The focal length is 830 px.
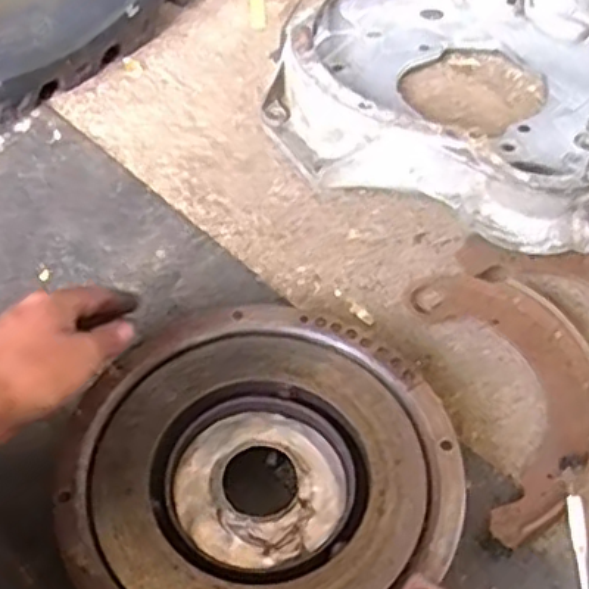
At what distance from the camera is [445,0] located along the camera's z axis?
92.6cm

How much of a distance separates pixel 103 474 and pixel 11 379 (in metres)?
0.12

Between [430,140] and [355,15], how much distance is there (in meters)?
0.30

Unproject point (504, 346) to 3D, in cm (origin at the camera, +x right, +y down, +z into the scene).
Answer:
(17.3, 4.3, 67.9)

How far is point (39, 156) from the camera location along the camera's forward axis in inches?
31.64

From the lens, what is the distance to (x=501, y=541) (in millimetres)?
559

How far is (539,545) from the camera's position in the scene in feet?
1.89

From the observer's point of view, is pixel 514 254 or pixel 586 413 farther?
pixel 514 254

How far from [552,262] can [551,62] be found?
25.5cm

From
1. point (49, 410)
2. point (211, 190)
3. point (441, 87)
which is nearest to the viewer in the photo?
point (49, 410)

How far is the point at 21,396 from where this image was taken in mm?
458

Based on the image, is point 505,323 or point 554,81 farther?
point 554,81

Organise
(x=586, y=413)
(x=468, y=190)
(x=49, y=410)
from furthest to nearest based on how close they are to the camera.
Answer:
(x=468, y=190)
(x=586, y=413)
(x=49, y=410)

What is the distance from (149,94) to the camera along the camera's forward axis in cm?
86.8

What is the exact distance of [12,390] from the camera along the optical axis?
0.46 m

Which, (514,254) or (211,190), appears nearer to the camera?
(514,254)

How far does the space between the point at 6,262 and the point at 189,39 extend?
34.7cm

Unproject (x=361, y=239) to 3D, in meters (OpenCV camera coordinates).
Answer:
(0.060, -0.049, 0.747)

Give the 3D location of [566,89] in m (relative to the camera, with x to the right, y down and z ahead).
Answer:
(0.263, -0.198, 0.815)

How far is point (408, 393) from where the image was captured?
1.914ft

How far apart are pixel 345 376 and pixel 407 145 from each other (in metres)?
0.22

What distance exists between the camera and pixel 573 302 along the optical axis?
696 millimetres

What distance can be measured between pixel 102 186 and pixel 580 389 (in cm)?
46.0
